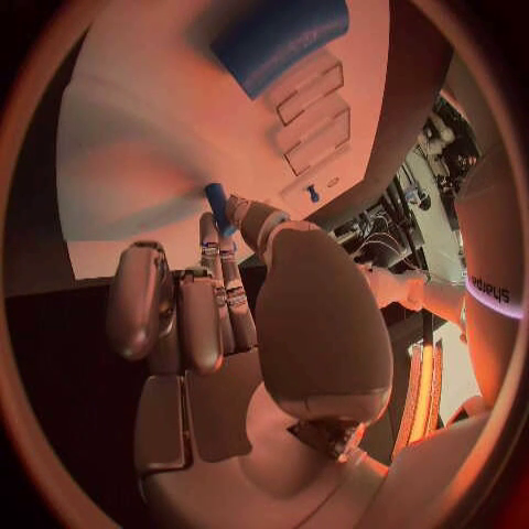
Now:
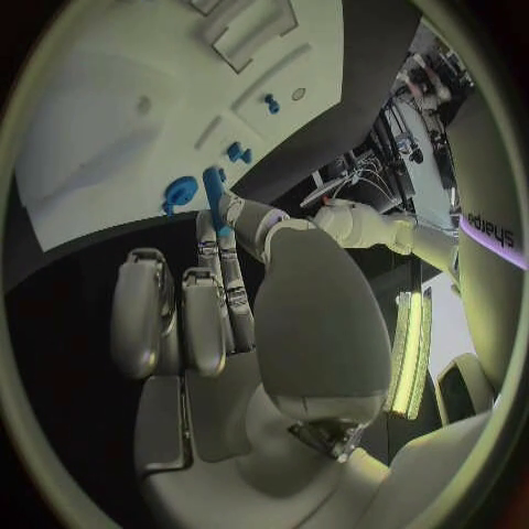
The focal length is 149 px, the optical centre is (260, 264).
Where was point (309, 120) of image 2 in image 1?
[336, 197]
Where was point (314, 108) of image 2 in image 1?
[342, 188]
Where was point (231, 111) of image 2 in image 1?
[280, 197]
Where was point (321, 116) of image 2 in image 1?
[346, 192]
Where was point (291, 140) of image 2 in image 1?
[318, 212]
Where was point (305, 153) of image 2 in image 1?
[327, 220]
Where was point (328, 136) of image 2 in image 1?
[349, 204]
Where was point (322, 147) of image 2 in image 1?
[342, 213]
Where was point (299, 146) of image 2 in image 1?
[323, 215]
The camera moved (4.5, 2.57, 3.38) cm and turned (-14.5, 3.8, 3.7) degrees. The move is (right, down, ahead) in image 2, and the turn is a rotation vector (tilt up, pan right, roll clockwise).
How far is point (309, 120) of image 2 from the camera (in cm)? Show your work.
In image 1: (336, 197)
Lens distortion: too large to triangulate
Depth: about 23.8 cm
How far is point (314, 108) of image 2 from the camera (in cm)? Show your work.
In image 1: (342, 188)
Lens distortion: too large to triangulate
Depth: about 20.6 cm
